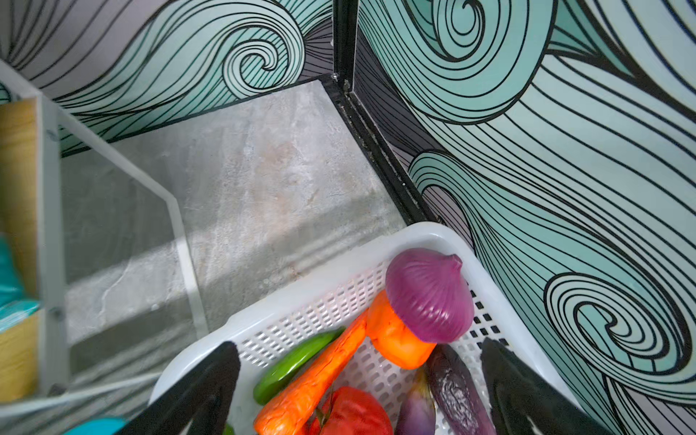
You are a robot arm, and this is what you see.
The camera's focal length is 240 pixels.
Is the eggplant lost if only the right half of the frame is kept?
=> no
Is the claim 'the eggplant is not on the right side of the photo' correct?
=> no
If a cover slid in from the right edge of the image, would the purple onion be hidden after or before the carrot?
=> before
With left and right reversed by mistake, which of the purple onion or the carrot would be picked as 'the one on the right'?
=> the carrot
